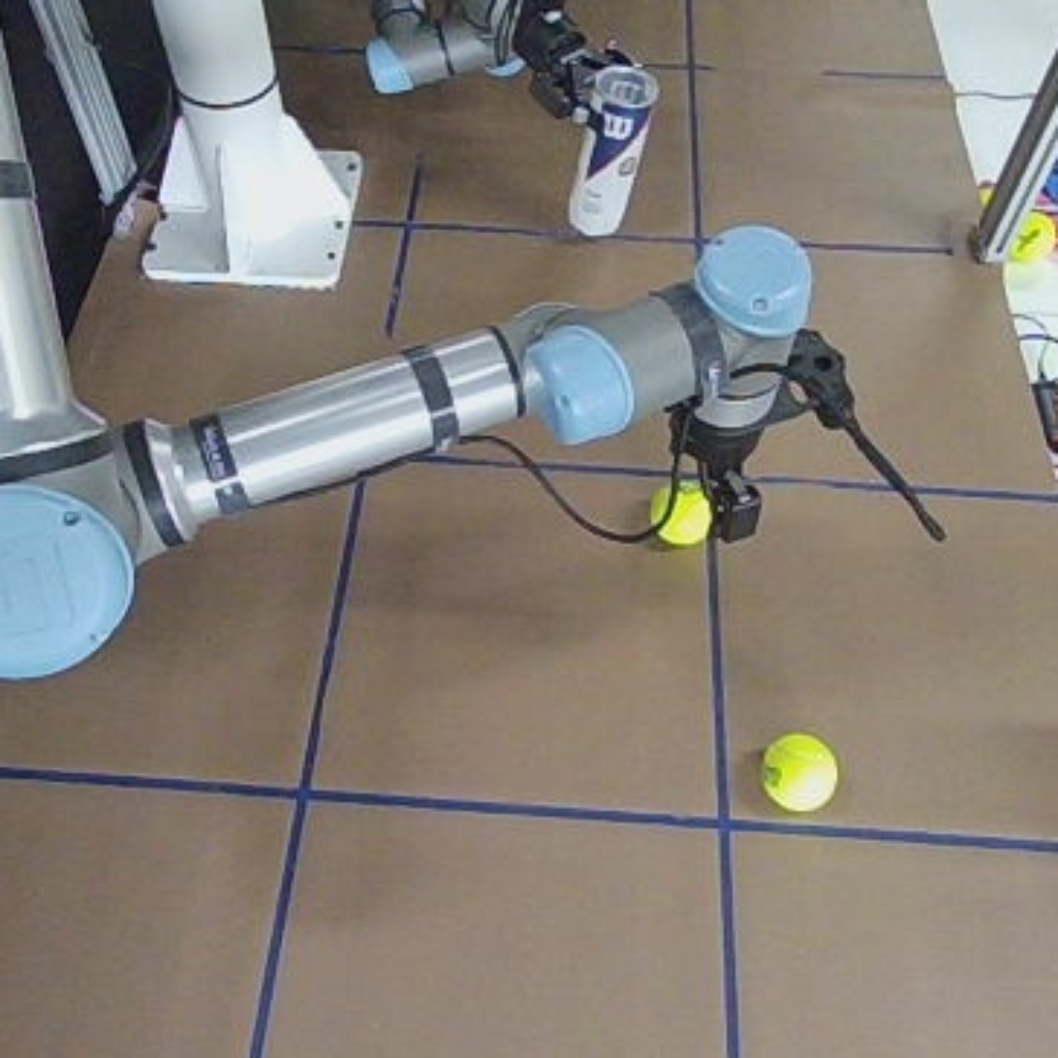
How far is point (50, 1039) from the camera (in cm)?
90.4
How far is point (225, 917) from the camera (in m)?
0.957
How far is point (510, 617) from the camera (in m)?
1.128
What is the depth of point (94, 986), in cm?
92.7
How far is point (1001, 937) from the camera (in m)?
0.948
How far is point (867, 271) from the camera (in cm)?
143.0
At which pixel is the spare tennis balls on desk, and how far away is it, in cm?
(1033, 242), 155.1 cm
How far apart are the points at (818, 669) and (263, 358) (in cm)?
75.4
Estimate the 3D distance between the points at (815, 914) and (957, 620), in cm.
35.6
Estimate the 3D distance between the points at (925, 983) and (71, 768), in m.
0.804
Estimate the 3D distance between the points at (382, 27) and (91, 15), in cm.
38.7
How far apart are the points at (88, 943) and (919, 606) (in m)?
0.875
